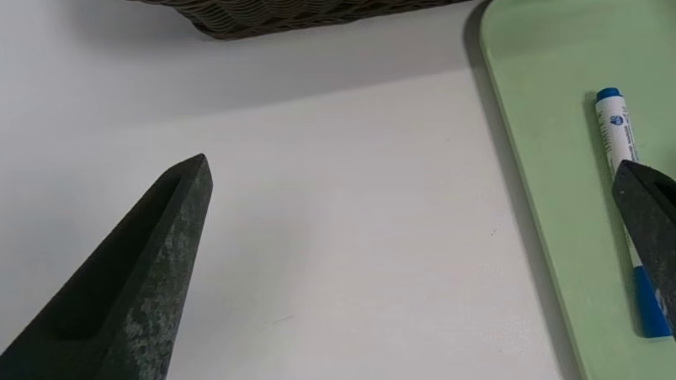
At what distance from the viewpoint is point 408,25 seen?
1.152 feet

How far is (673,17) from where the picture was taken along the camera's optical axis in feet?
1.126

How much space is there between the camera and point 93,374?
70mm

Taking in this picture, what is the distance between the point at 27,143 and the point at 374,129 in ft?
0.686

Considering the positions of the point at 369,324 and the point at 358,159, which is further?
the point at 358,159

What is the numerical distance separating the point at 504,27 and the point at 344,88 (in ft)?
0.367

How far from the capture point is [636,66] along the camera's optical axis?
0.333m

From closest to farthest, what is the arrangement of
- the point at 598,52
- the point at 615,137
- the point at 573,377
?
the point at 573,377
the point at 615,137
the point at 598,52

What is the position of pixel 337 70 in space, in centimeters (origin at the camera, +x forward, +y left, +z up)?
(34.3, 0.0, 7.5)

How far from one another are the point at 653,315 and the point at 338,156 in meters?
0.193

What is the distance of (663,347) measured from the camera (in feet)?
0.914

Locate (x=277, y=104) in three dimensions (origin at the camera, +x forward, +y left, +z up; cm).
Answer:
(33.7, 3.7, 5.2)

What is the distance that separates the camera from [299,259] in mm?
305

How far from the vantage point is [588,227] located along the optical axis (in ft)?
0.988

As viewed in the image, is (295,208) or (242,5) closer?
(242,5)

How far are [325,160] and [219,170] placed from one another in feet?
0.206

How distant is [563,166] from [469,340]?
117 mm

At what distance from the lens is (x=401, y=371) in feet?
0.931

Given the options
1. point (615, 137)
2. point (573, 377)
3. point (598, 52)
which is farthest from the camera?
point (598, 52)

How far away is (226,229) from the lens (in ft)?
1.028

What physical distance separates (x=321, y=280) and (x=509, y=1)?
8.44 inches

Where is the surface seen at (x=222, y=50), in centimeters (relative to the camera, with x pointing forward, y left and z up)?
(35.0, 7.3, 8.9)

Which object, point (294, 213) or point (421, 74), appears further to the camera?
point (421, 74)
